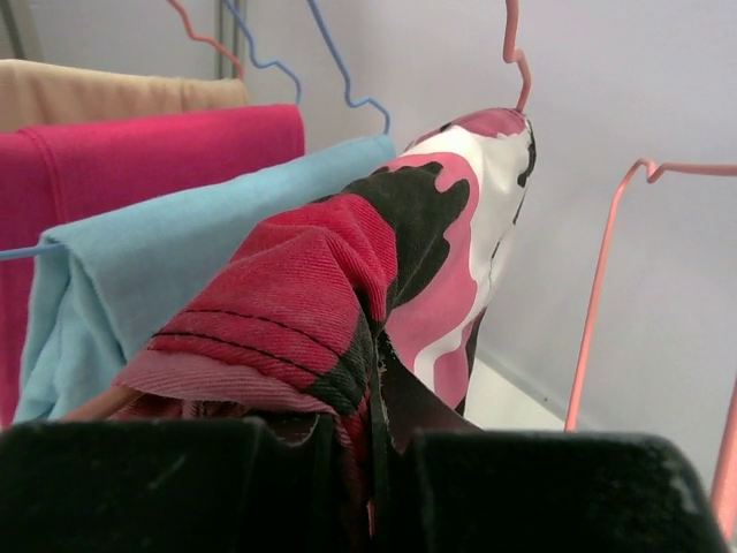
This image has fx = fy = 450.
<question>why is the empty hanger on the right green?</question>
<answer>it isn't green, the empty hanger on the right is a pinkish coral colour.</answer>
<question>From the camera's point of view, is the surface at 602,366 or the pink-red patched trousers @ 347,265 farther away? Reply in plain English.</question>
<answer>It's the surface at 602,366.</answer>
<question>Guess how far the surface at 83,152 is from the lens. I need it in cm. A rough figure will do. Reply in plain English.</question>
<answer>Approximately 24 centimeters.</answer>
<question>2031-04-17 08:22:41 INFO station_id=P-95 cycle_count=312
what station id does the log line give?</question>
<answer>the station id is P-95.</answer>
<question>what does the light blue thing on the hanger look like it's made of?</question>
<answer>it looks like it's made of soft fabric.</answer>
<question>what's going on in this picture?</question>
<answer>a gripper is holding a pink, white and black patterned garment on a hanger, with several other pieces of clothing hanging beside it.</answer>
